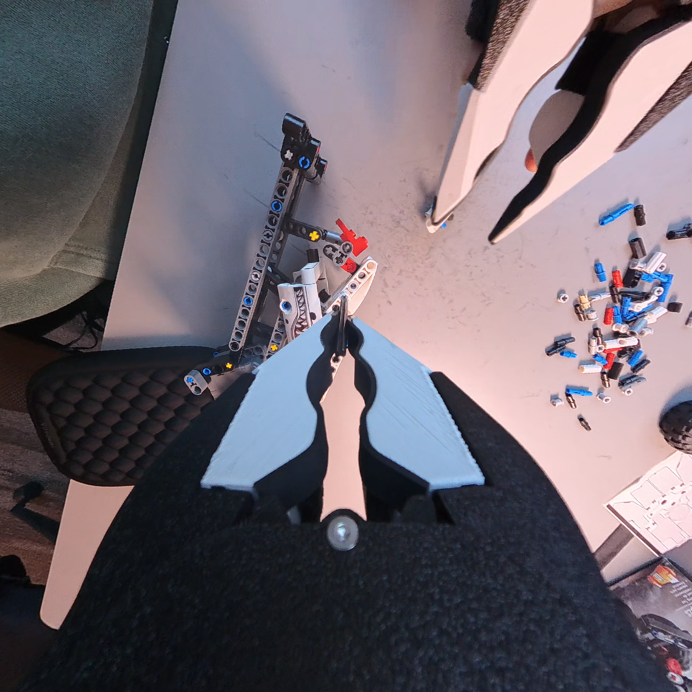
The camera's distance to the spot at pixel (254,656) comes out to 39mm.
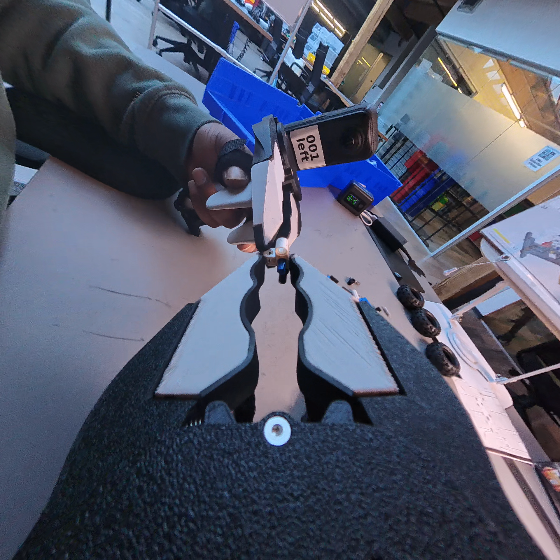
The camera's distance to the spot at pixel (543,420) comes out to 2239mm.
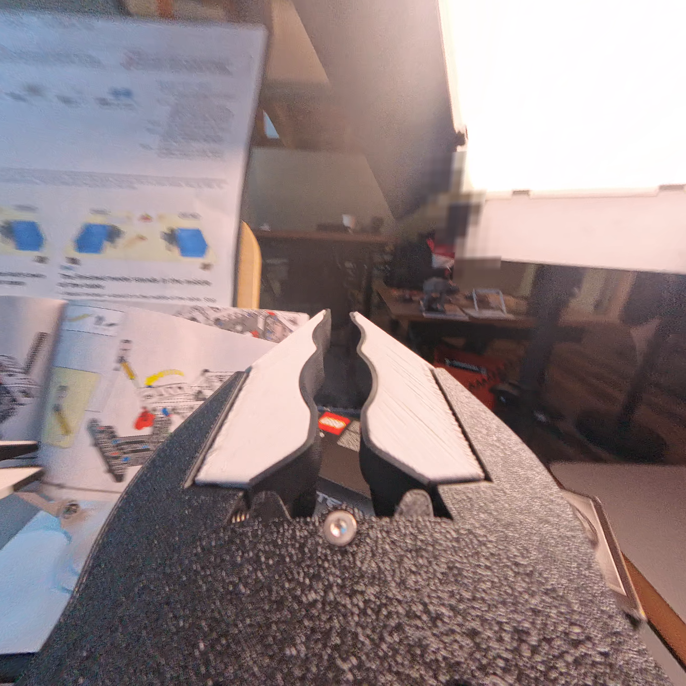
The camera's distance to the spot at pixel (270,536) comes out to 50mm.
